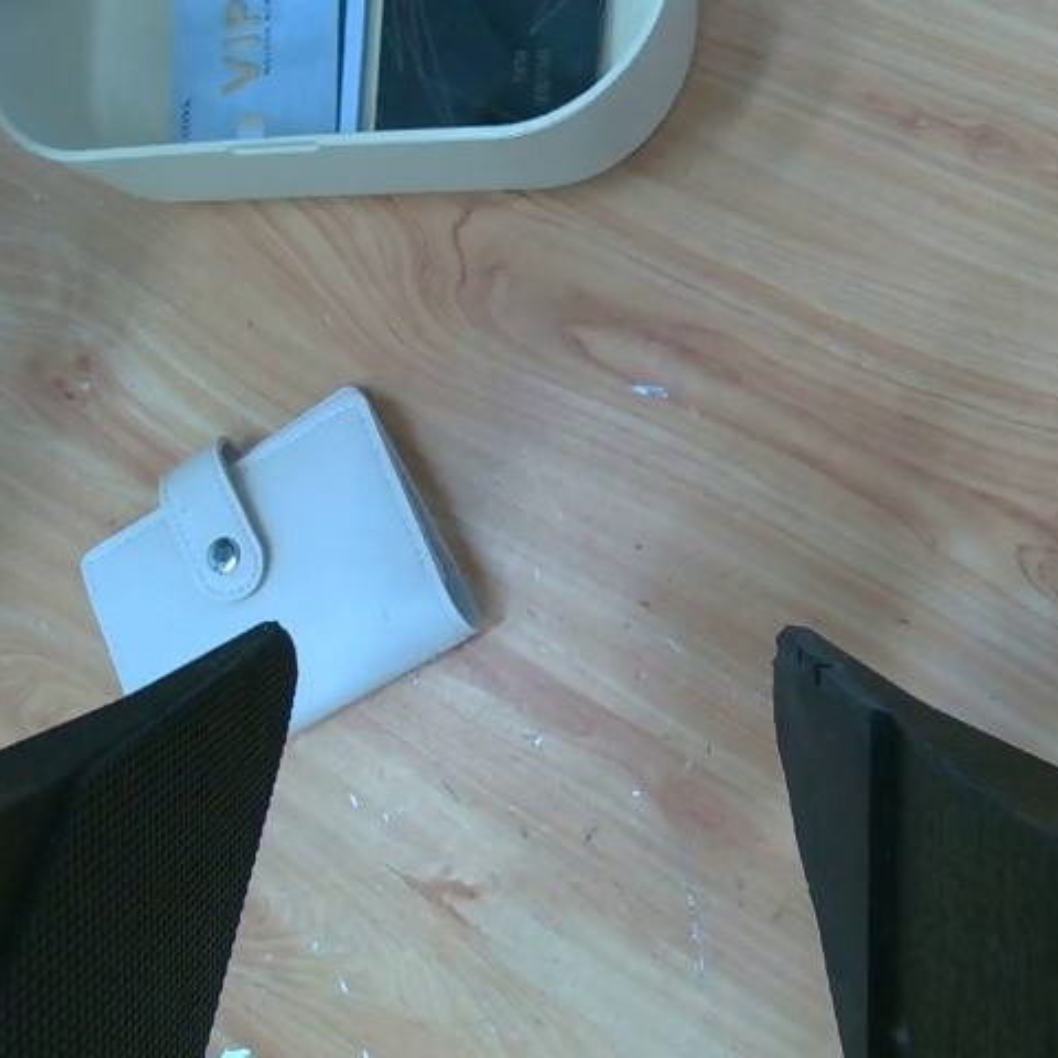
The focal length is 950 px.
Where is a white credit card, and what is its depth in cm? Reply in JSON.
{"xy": [258, 45], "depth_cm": 26.6}
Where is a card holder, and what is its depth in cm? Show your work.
Location: (285, 538)
Endpoints: (198, 454), (335, 709)
Apparent span = sqrt((335 - 198)^2 + (709 - 454)^2) = 289 px
Physical span: about 8.0 cm
Depth = focal length * physical span / apparent span = 950 * 8.0 / 289 = 26.3 cm
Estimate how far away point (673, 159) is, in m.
0.24
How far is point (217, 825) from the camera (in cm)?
11.7
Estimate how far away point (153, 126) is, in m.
0.27
